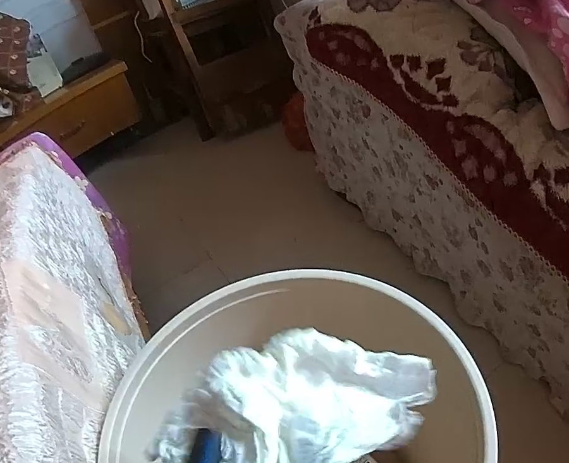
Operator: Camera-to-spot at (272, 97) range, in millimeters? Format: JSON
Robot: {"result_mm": 1376}
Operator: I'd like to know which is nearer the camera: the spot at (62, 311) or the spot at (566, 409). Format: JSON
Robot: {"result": "spot at (62, 311)"}
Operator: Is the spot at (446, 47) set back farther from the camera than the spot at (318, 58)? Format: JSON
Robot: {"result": false}
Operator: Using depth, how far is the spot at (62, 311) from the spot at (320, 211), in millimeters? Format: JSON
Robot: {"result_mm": 734}
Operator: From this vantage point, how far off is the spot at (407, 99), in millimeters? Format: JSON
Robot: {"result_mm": 497}
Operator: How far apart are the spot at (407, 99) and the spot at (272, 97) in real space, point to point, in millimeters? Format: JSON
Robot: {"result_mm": 955}
